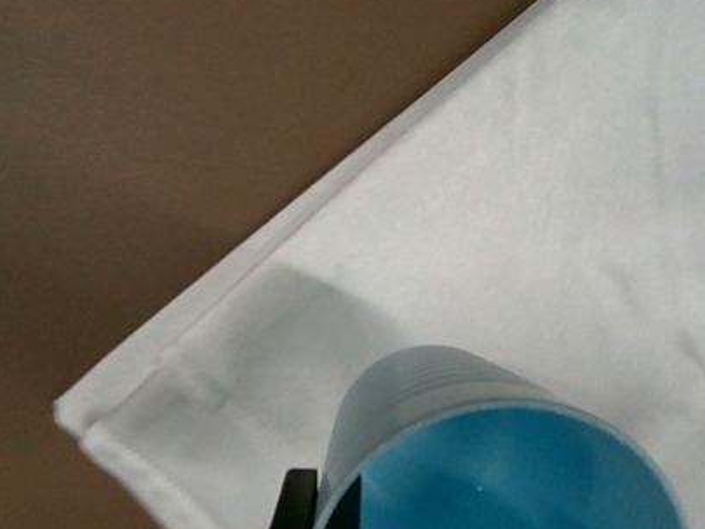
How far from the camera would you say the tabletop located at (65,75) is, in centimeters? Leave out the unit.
26.1
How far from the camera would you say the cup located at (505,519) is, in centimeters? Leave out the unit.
19.8
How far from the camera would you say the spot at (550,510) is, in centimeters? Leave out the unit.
18.9
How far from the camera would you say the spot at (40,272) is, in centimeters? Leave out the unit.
26.4
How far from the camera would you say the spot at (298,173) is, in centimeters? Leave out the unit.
26.8
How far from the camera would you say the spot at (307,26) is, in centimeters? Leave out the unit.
26.5
